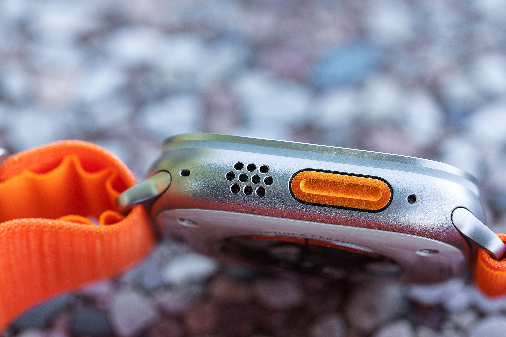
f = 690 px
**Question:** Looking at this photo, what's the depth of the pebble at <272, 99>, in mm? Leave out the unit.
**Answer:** 154

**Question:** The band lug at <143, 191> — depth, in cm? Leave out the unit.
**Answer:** 10.8

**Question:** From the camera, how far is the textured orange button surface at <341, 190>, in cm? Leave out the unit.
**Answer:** 10.3

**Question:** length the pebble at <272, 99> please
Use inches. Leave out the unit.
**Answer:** 0.7

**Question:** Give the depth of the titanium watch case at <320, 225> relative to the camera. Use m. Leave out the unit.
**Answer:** 0.103

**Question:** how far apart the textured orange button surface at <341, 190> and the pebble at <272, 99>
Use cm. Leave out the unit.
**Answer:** 5.5

